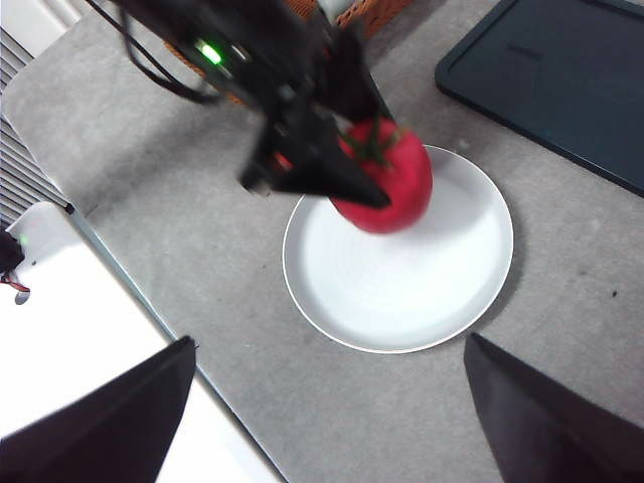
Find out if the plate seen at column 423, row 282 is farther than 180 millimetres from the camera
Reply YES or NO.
YES.

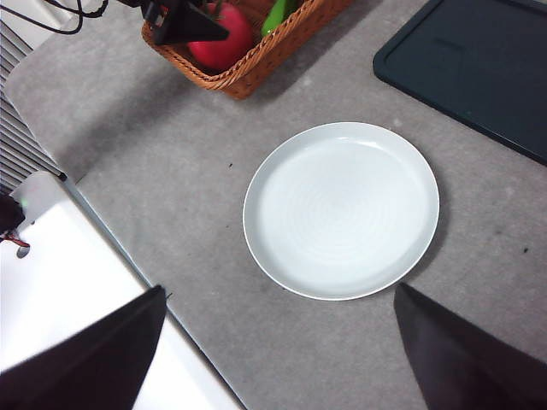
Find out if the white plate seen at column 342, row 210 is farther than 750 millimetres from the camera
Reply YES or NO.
NO.

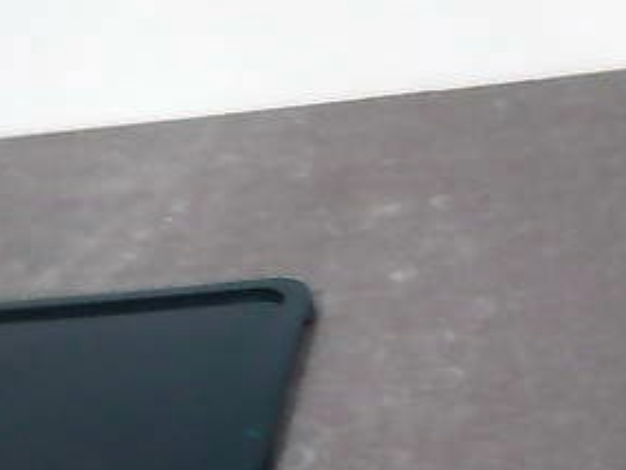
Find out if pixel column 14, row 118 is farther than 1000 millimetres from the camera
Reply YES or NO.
NO.

